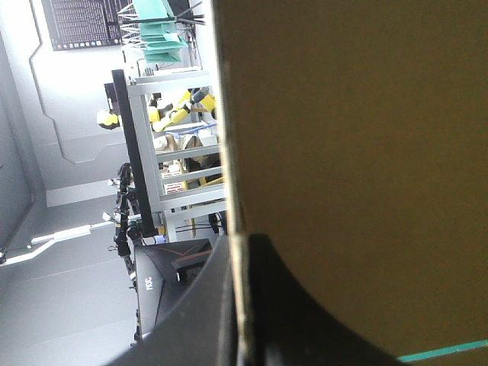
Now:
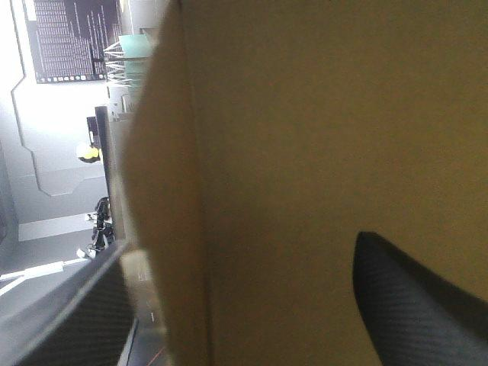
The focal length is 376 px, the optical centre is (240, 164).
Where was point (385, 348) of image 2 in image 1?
on the gripper
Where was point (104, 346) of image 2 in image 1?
on the gripper
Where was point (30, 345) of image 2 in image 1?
on the gripper
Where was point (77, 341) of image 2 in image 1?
on the gripper
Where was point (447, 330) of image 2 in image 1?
on the gripper
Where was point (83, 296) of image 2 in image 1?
on the gripper
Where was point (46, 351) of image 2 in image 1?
on the gripper
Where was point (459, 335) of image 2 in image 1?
on the gripper
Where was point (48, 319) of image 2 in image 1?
on the gripper
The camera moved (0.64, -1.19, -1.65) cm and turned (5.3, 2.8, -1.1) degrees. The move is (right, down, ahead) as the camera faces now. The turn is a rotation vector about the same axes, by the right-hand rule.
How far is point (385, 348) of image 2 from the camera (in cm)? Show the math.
Match in image 1: it moves with the camera, so can't triangulate
Depth by eye: about 9.8 cm
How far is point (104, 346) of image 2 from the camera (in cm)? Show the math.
Match in image 1: it moves with the camera, so can't triangulate
Depth by eye: about 9.5 cm
